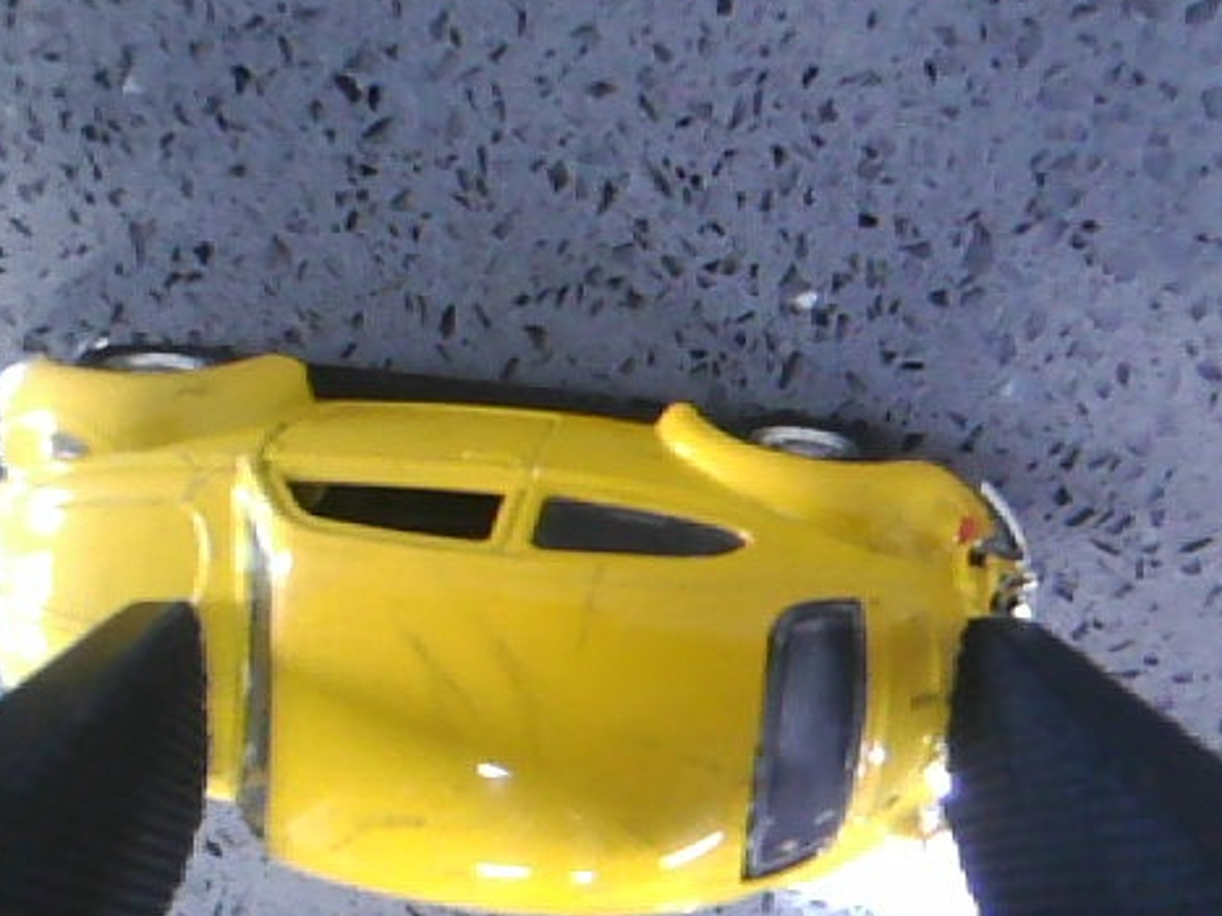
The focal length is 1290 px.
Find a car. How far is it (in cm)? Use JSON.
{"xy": [553, 655], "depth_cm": 11.0}
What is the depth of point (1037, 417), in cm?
13.7
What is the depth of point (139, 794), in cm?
10.1
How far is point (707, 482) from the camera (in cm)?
12.1
